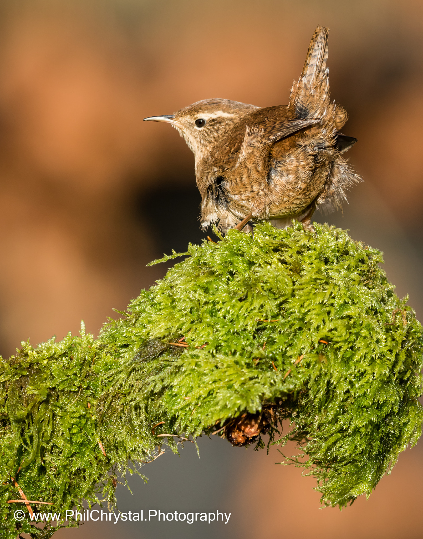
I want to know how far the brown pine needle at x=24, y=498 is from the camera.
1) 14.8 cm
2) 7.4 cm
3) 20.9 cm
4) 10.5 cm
1)
